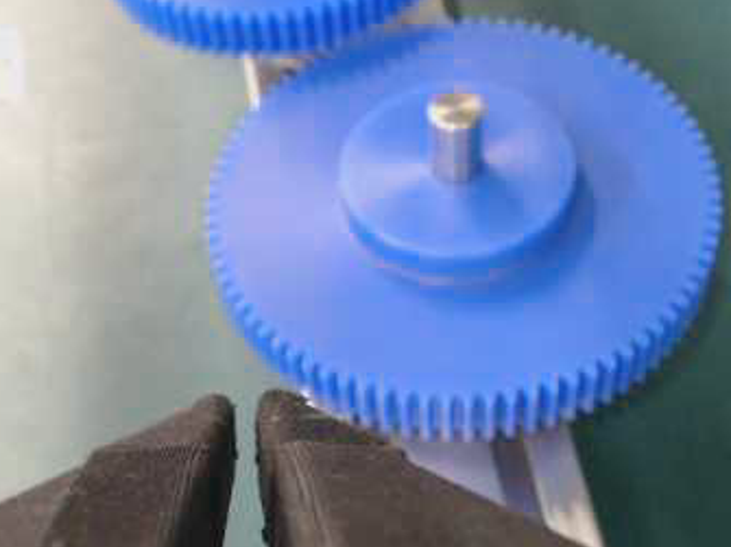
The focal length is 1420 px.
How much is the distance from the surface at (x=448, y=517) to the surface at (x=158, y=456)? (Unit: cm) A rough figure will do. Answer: Approximately 3 cm.
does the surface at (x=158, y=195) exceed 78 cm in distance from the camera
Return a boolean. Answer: False
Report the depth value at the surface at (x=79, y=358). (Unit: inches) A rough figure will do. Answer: Approximately 15 in.
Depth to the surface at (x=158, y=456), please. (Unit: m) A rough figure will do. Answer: Approximately 0.13 m.
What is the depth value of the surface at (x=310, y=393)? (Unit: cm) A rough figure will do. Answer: Approximately 32 cm.
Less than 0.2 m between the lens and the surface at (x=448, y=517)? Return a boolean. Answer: True
